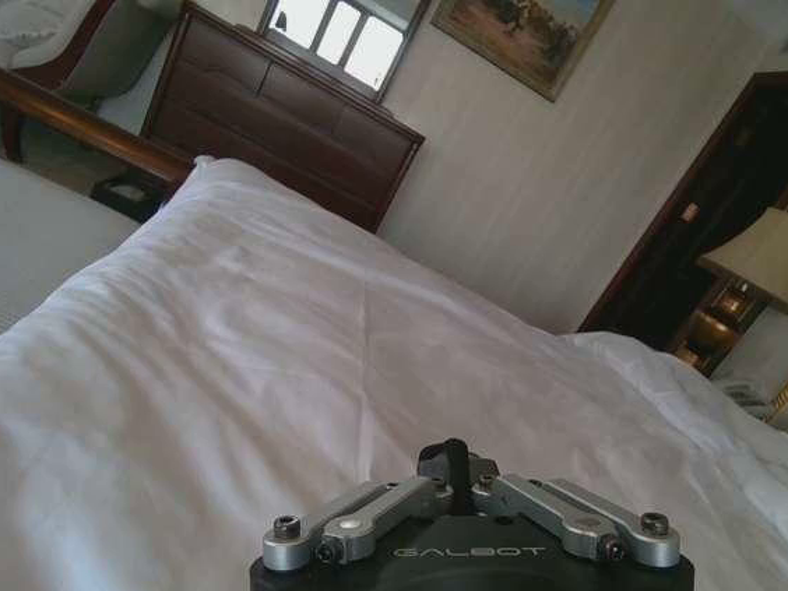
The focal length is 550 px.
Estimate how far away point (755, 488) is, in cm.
100.0
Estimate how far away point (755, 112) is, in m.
3.08
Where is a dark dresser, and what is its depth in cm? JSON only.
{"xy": [232, 98], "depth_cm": 241.5}
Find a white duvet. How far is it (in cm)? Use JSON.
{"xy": [254, 362], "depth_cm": 54.1}
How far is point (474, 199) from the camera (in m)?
3.22
